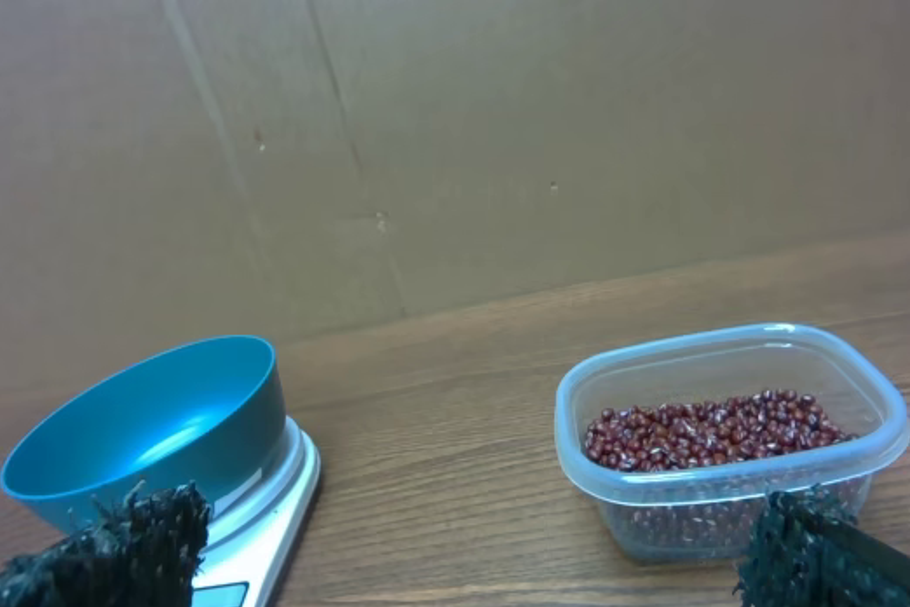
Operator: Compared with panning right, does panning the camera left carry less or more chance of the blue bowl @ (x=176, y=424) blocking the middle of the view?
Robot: more
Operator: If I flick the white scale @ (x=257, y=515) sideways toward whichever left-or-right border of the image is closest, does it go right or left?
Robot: left
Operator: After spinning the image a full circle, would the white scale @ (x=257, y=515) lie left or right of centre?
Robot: left
